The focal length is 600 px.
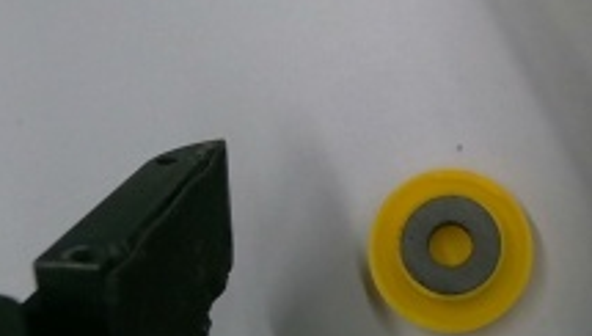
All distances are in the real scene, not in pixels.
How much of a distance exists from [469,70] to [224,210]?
0.201 ft

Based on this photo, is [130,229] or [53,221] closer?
[130,229]

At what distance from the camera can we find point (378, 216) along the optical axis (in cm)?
11.2

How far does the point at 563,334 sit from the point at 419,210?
0.110 feet

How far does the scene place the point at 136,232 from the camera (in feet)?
0.230

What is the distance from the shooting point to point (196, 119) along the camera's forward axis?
13.5 centimetres

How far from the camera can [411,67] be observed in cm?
12.5

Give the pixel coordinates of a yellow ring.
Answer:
(450, 249)

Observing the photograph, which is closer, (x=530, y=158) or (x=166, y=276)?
(x=166, y=276)

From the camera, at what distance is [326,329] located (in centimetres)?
11.3

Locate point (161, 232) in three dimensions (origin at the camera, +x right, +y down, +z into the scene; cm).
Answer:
(-1.5, 0.7, 7.3)

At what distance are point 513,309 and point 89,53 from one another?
0.110 metres

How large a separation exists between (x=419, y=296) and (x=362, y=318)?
0.013m

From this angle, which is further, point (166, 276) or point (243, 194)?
point (243, 194)

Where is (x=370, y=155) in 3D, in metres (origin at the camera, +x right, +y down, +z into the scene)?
(0.015, -0.003, 0.122)

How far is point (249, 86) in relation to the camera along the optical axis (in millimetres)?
134

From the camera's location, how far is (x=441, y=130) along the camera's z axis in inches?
4.70

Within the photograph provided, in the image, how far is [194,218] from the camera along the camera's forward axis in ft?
0.268
